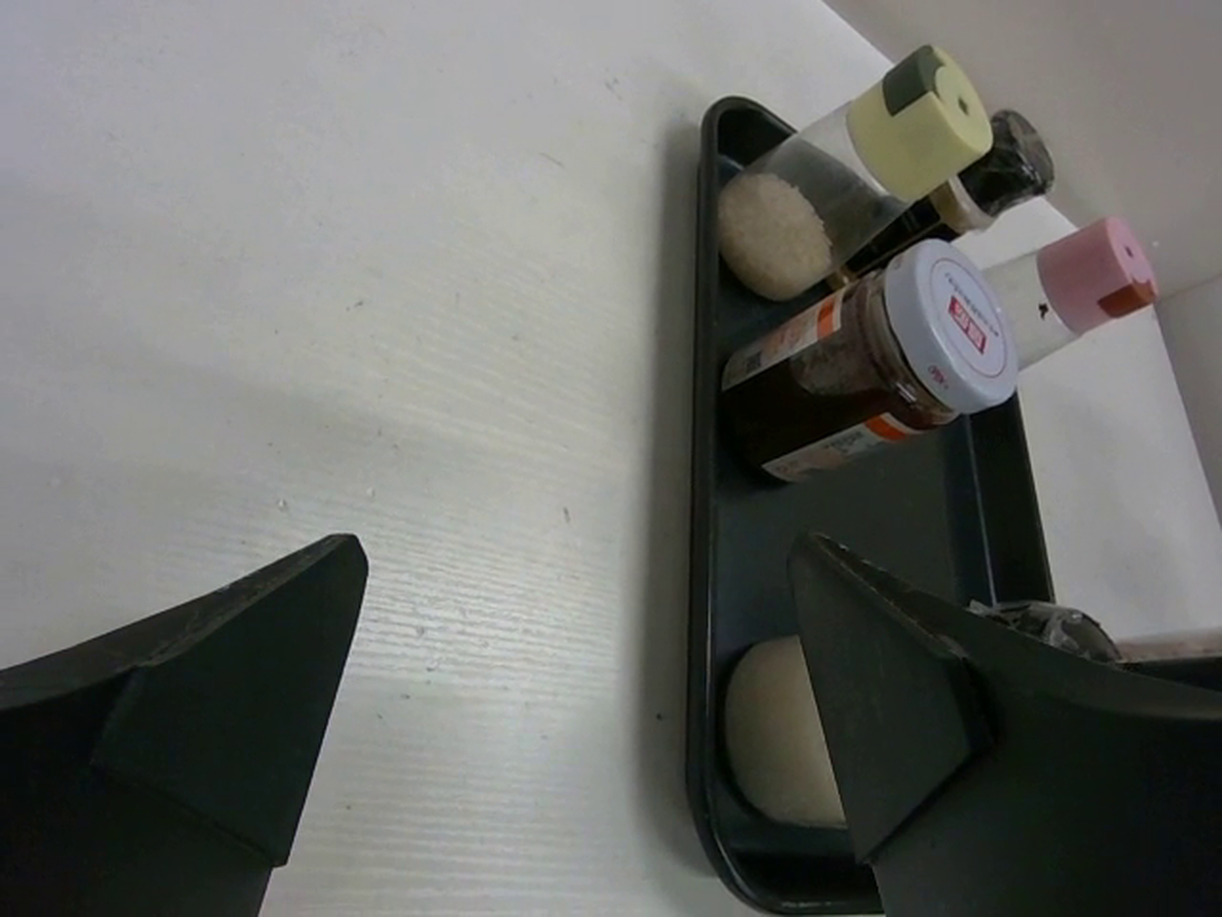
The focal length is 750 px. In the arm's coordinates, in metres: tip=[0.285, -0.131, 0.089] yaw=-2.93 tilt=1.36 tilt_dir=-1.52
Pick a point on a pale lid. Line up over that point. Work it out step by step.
Pale lid: at (944, 310)
Where the gripper would land: (415, 625)
Gap right in the image ≈ 0.129 m
Gap up in the image ≈ 0.100 m
Image right, in the arm's axes = (cos(yaw), sin(yaw)) = (cos(-2.93), sin(-2.93)) = (-0.978, -0.210)
Image up, in the arm's axes = (-sin(yaw), cos(yaw)) = (0.210, -0.978)
Move = gap right × image right + gap up × image up = 0.129 × (-0.978, -0.210) + 0.100 × (0.210, -0.978) = (-0.105, -0.125) m
Target = tip + move = (0.285, -0.131) + (-0.105, -0.125) = (0.180, -0.256) m
Distance to move = √((-0.105)² + (-0.125)²) = 0.163 m
Lined up before moving (within 0.02 m)? 0.163 ≥ 0.02, so no
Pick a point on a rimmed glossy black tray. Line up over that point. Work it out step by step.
Rimmed glossy black tray: at (940, 507)
Where the gripper would land: (415, 625)
Gap right in the image ≈ 0.277 m
Gap up in the image ≈ 0.096 m
Image right, in the arm's axes = (cos(yaw), sin(yaw)) = (cos(-2.93), sin(-2.93)) = (-0.978, -0.210)
Image up, in the arm's axes = (-sin(yaw), cos(yaw)) = (0.210, -0.978)
Move = gap right × image right + gap up × image up = 0.277 × (-0.978, -0.210) + 0.096 × (0.210, -0.978) = (-0.251, -0.152) m
Target = tip + move = (0.285, -0.131) + (-0.251, -0.152) = (0.034, -0.283) m
Distance to move = √((-0.251)² + (-0.152)²) = 0.293 m
Lined up before moving (within 0.02 m)? 0.293 ≥ 0.02, so no
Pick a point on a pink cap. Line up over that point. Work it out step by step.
Pink cap: at (1096, 276)
Where the gripper would land: (415, 625)
Gap right in the image ≈ 0.271 m
Gap up in the image ≈ 0.176 m
Image right, in the arm's axes = (cos(yaw), sin(yaw)) = (cos(-2.93), sin(-2.93)) = (-0.978, -0.210)
Image up, in the arm's axes = (-sin(yaw), cos(yaw)) = (0.210, -0.978)
Move = gap right × image right + gap up × image up = 0.271 × (-0.978, -0.210) + 0.176 × (0.210, -0.978) = (-0.228, -0.229) m
Target = tip + move = (0.285, -0.131) + (-0.228, -0.229) = (0.057, -0.360) m
Distance to move = √((-0.228)² + (-0.229)²) = 0.323 m
Lined up before moving (within 0.02 m)? 0.323 ≥ 0.02, so no
